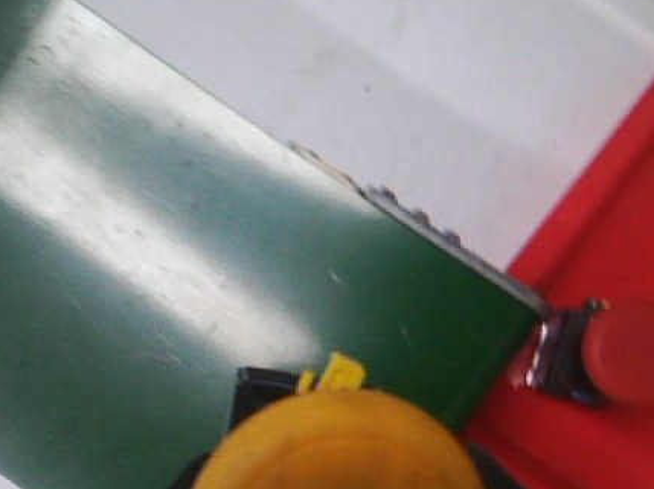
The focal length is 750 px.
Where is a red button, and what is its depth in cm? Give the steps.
Position in the image: (639, 345)
Opposite edges: (639, 300), (639, 405)
Size in pixels = 405 - 300 = 105 px
True size ≈ 3.5 cm
Distance = focal length × true size / size in pixels = 750 × 3.5 / 105 = 25.0 cm
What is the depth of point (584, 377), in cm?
27.8
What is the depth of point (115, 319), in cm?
25.9
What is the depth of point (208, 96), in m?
0.265
